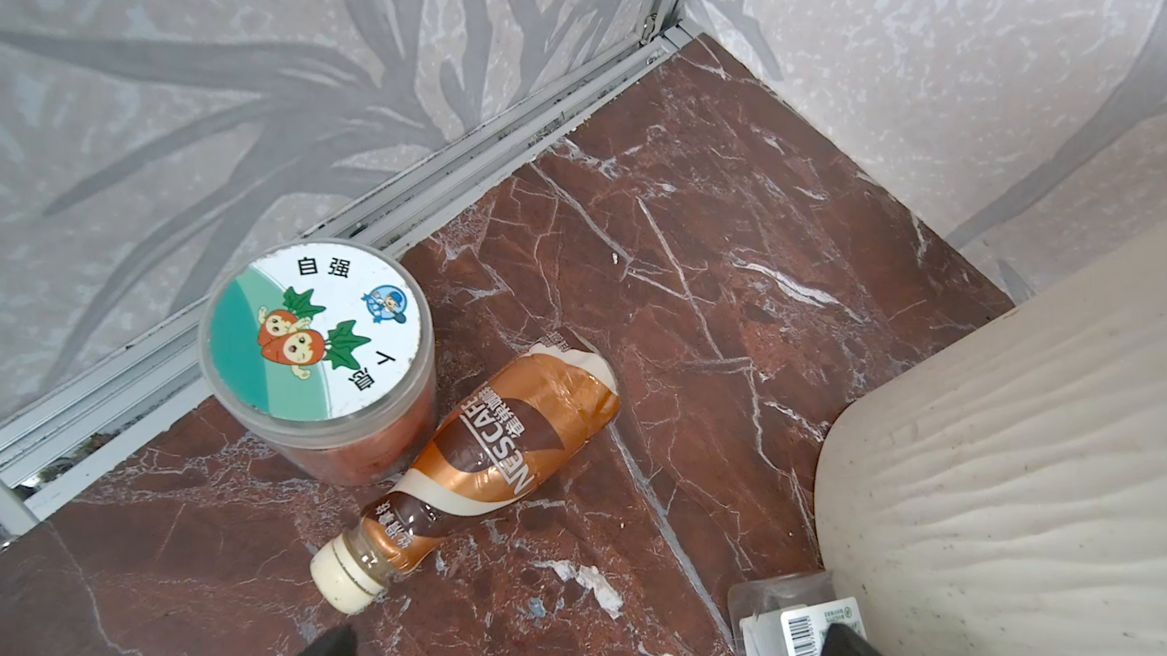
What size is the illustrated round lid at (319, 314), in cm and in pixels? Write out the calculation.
Physical size ≈ 7.5 cm
Opposite edges: (296, 420), (336, 241)
Apparent size = √((336 - 296)² + (420 - 241)²) = 183 px
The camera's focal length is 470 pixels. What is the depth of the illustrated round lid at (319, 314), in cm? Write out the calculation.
Distance from the camera = focal length · physical size / apparent size = 470 · 7.5 / 183 = 19.3 cm
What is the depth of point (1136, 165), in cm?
38.0
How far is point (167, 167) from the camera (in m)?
0.24
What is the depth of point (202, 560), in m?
0.22
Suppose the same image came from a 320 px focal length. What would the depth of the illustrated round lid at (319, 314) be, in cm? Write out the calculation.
Distance from the camera = focal length · physical size / apparent size = 320 · 7.5 / 183 = 13.1 cm
